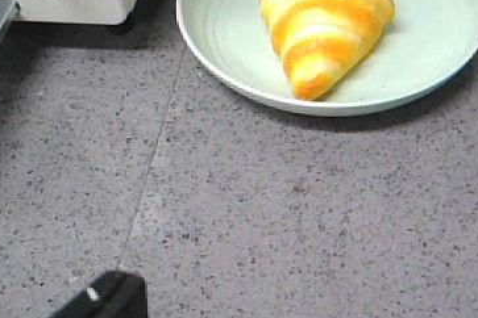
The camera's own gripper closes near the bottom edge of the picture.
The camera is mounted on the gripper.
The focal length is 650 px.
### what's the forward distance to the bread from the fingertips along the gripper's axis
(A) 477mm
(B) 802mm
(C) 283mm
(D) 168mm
C

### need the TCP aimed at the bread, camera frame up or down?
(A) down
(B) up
B

